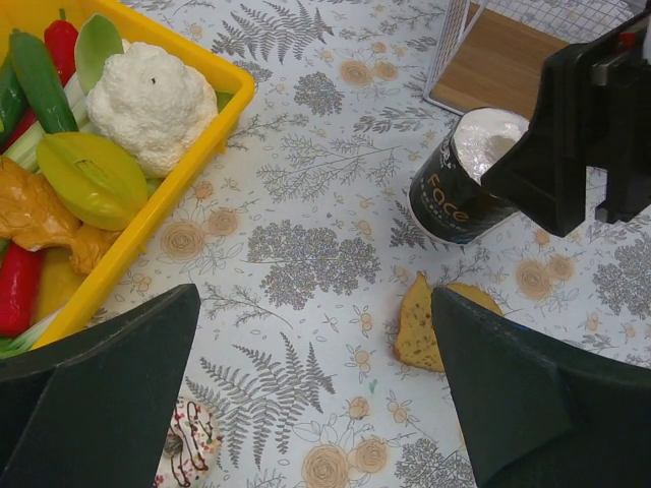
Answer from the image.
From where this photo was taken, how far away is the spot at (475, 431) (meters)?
0.109 meters.
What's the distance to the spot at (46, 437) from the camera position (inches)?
2.7 inches.
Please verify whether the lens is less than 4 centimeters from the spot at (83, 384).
No.
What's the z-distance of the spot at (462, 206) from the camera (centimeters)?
35.6 centimeters.
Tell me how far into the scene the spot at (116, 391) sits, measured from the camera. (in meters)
0.091 meters.
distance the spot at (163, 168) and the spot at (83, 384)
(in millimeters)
290 millimeters.
